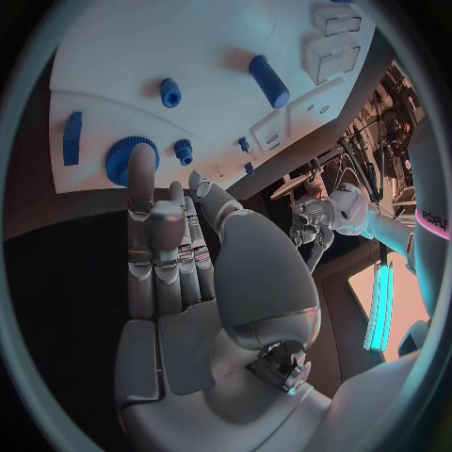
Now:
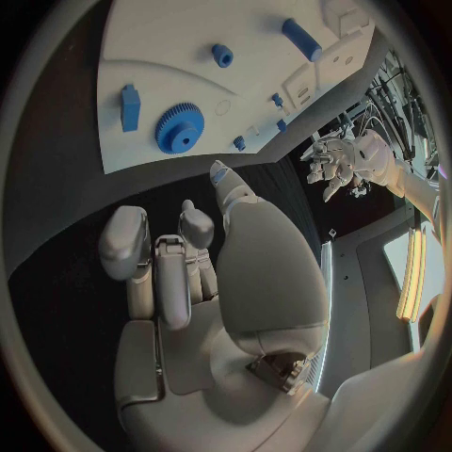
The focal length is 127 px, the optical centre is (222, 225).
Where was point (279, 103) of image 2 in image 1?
[245, 147]
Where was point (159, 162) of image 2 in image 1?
[111, 190]
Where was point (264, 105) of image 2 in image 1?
[229, 148]
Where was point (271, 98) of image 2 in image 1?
[237, 142]
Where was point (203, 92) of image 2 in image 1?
[157, 128]
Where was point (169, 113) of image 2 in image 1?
[120, 145]
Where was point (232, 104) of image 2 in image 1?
[191, 144]
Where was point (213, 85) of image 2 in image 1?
[168, 122]
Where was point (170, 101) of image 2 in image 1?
[120, 133]
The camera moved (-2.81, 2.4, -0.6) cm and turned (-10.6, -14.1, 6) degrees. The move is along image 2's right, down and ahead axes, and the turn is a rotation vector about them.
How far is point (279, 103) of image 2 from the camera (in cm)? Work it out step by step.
Same point in image 1: (245, 147)
Lens distortion: too large to triangulate
Depth by eye ≈ 15.7 cm
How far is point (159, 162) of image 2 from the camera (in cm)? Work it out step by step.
Same point in image 1: (111, 190)
Lens distortion: too large to triangulate
Depth by eye ≈ 17.9 cm
